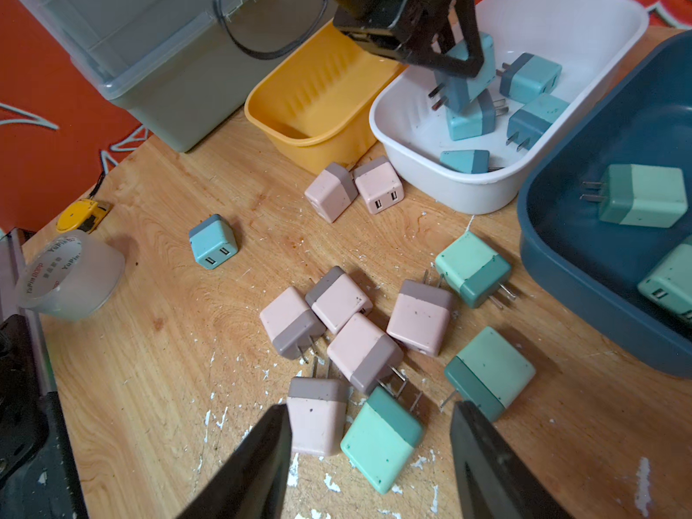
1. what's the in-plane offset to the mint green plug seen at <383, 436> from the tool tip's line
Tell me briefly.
Slide 0.3in to the right and 3.9in down.
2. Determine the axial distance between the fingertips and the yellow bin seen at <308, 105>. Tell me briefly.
16.0in forward.
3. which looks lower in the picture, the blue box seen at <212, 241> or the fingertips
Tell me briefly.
The fingertips are lower in the picture.
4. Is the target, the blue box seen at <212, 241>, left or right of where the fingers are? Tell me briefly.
Hmm, left.
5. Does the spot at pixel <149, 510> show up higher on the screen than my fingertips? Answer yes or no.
No.
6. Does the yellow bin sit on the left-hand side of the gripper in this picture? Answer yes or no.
yes
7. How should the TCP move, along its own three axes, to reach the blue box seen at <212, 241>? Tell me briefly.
Move the gripper 6.9in to the left, 1.8in down and 9.0in forward.
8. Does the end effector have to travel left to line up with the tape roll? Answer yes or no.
yes
